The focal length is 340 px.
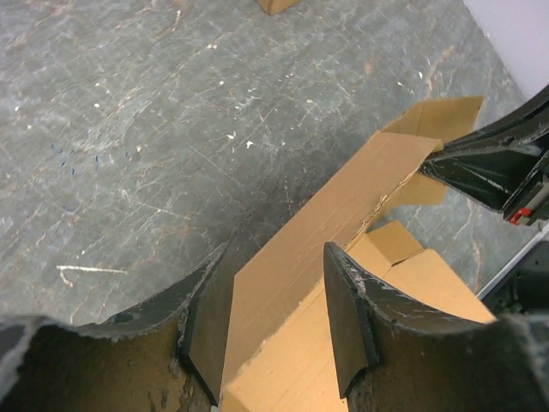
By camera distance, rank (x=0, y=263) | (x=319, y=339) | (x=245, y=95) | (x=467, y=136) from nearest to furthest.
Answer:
(x=467, y=136), (x=0, y=263), (x=319, y=339), (x=245, y=95)

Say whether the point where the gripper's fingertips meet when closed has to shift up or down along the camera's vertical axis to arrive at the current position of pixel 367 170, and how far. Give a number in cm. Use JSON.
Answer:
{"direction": "up", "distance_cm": 4.8}

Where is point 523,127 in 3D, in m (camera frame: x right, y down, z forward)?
(0.168, -0.054, 0.228)

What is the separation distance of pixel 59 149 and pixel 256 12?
0.316m

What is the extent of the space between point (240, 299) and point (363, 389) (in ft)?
0.516

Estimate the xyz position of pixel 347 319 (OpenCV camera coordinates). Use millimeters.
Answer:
(19, 32, 92)

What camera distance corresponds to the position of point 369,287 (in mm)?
93

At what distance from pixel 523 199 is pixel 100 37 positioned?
1.548ft

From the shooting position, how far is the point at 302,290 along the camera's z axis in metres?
0.215

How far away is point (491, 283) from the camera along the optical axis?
0.496m

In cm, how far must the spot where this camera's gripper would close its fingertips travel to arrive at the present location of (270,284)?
8.5

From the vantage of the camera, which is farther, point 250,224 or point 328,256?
point 250,224

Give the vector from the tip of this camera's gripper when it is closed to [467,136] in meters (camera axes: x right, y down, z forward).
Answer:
(0.155, -0.075, 0.121)

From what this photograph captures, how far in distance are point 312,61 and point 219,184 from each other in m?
0.231

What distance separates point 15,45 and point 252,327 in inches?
16.33

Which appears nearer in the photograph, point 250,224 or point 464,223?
point 250,224

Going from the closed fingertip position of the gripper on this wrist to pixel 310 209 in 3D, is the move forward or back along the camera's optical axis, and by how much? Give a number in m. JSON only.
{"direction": "forward", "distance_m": 0.113}

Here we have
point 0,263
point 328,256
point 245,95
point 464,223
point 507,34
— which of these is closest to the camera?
point 328,256

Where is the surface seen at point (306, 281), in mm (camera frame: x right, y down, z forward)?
(18, 50, 219)

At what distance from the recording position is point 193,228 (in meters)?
0.391

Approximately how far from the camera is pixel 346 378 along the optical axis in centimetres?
9.7

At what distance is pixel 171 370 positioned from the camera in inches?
2.56

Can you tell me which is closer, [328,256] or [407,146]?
[328,256]

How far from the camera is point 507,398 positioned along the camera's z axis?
3.3 cm

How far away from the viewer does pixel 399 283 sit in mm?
444

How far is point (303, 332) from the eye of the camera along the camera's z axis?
40.1 cm

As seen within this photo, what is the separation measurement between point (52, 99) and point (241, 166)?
0.225 meters
